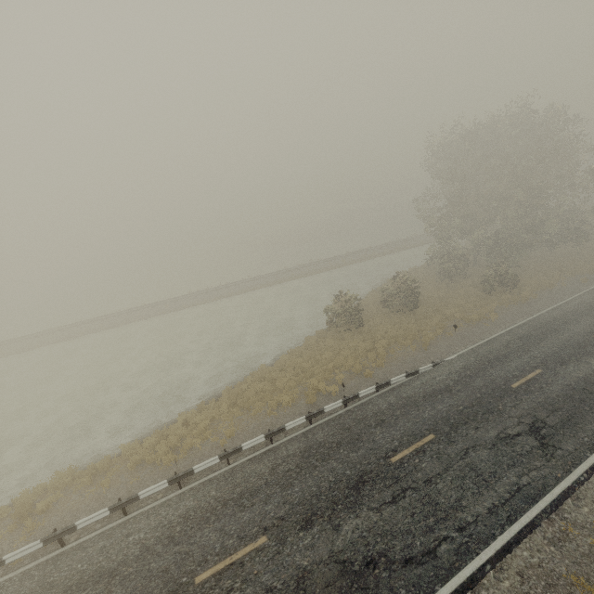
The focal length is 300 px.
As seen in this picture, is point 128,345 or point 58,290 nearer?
point 128,345

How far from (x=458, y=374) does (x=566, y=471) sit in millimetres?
6010

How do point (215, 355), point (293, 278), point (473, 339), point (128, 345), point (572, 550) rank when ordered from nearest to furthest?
point (572, 550) → point (473, 339) → point (215, 355) → point (128, 345) → point (293, 278)

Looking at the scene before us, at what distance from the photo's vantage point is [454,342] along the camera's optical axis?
63.0ft

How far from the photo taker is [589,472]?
390 inches

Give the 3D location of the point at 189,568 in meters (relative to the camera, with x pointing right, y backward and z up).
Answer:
(-3.25, -9.02, -8.24)

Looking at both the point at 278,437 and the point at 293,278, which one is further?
the point at 293,278

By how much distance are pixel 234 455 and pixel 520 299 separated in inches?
951

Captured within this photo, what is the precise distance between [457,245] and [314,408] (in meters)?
23.6

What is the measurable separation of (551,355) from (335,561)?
15176 millimetres

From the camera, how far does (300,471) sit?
11.7m

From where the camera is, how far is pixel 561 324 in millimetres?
18672

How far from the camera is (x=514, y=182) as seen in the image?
28.1 metres

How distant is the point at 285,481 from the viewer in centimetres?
1134

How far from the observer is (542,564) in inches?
312

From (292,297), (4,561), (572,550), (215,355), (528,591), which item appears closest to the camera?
(528,591)

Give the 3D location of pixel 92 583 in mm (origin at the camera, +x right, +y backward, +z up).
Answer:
(-6272, -9102, -8774)

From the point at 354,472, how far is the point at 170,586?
260 inches

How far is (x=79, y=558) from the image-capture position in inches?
391

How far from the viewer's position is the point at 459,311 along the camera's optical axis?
23.3 metres

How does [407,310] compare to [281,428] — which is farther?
[407,310]
